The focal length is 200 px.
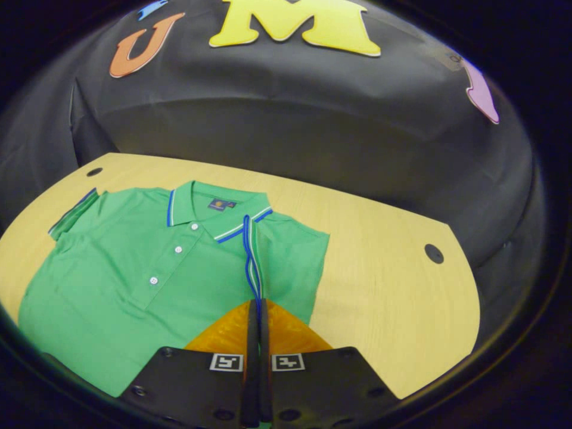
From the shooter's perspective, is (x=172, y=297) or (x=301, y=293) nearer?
(x=172, y=297)

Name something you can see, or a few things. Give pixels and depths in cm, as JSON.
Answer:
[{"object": "small neck label", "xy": [221, 204], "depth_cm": 29.5}, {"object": "shirt", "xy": [123, 280], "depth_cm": 13.9}]

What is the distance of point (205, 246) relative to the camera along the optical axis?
0.215 m

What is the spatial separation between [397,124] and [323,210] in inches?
9.78

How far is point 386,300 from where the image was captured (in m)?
0.193

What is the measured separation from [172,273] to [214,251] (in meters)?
0.059

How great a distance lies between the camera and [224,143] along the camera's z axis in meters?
0.382

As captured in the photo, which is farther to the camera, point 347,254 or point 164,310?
point 347,254

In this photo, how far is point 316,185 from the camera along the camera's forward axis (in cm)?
41.4

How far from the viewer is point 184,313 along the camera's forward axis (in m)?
0.138

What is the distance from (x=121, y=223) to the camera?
0.669 feet

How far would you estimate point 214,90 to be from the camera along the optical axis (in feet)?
0.963

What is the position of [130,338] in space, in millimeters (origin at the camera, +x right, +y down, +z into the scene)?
(-135, 130, 92)

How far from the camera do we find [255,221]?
27.5cm

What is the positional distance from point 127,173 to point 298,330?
19.38 inches

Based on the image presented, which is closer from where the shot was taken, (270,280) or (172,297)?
(172,297)

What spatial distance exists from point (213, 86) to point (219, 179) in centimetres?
23.7

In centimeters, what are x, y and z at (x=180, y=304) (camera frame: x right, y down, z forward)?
(-9.8, 10.0, 14.4)
